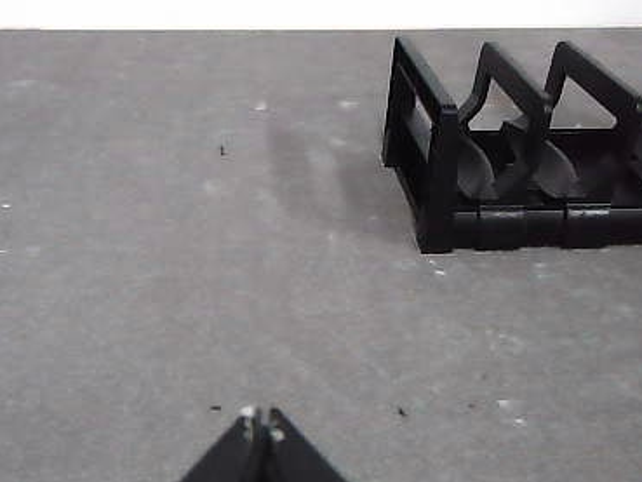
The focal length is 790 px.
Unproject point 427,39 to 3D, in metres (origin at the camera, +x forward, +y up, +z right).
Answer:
(0.739, 0.183, 0.096)

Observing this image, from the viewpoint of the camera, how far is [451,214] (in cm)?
41.1

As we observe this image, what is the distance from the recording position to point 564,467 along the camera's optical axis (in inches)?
11.44

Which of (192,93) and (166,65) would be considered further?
(166,65)

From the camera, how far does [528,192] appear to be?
443mm

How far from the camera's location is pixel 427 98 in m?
0.410

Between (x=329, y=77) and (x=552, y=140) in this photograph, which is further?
(x=329, y=77)

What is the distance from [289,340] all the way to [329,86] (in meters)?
0.330

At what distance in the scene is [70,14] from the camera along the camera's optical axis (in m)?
0.735

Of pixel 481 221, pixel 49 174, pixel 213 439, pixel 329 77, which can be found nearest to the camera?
pixel 213 439

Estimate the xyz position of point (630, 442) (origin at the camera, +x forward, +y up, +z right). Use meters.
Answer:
(0.304, -0.076, 0.115)

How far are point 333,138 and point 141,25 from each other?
0.305m

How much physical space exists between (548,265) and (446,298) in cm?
6.5

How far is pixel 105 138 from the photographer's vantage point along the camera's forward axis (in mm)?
523

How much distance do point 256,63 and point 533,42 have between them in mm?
258

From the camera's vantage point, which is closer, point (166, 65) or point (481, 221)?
point (481, 221)

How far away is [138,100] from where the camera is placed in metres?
0.587

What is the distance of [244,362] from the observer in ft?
1.081

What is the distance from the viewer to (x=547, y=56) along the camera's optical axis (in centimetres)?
71.1

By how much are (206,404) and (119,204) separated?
176mm

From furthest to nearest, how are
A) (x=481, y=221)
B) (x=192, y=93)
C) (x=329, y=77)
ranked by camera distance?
(x=329, y=77) > (x=192, y=93) > (x=481, y=221)

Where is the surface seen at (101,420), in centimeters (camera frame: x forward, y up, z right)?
(29.4, -6.8, -8.4)

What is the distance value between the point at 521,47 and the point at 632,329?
16.59 inches
